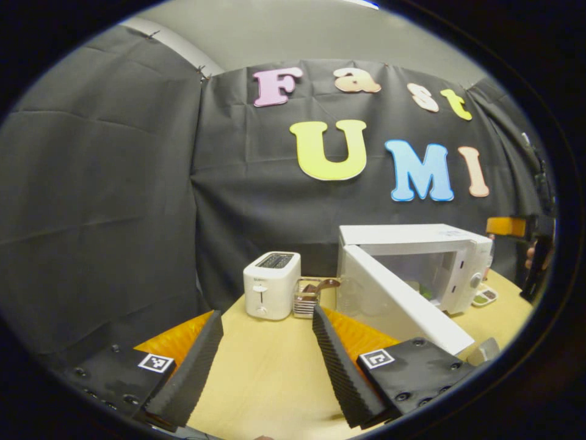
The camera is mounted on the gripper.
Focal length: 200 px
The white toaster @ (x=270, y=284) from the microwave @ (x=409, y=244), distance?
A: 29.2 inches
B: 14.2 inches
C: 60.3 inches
B
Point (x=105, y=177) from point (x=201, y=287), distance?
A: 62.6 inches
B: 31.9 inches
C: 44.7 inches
B
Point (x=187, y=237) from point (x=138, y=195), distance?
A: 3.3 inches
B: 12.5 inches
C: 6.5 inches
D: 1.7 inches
B
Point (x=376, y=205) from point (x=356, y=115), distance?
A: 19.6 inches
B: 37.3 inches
A
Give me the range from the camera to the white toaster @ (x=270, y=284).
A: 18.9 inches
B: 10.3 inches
A
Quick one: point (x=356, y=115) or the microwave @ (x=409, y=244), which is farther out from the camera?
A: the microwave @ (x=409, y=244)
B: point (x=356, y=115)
B
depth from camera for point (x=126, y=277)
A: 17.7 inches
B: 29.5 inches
A
